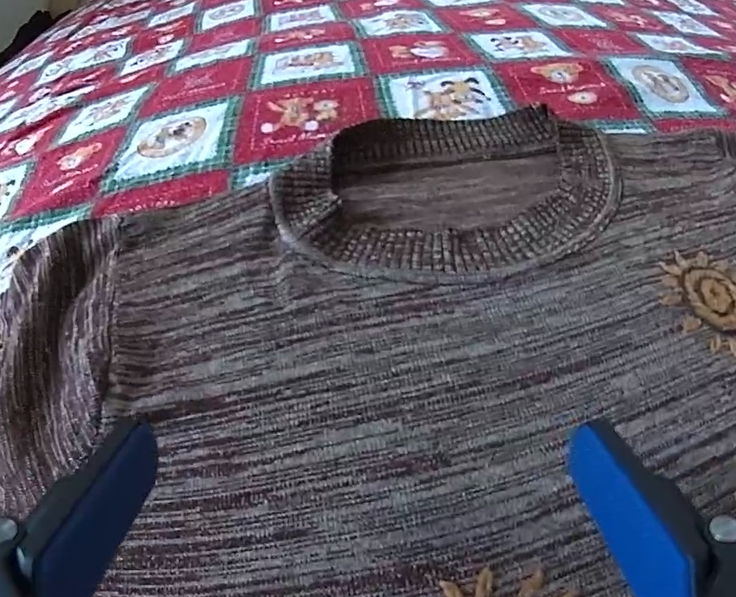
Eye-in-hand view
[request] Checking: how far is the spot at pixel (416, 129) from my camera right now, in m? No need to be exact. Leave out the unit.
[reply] 0.27
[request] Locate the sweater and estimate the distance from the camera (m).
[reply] (376, 378), 0.18 meters
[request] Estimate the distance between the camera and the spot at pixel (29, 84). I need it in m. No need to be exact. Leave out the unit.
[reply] 0.54
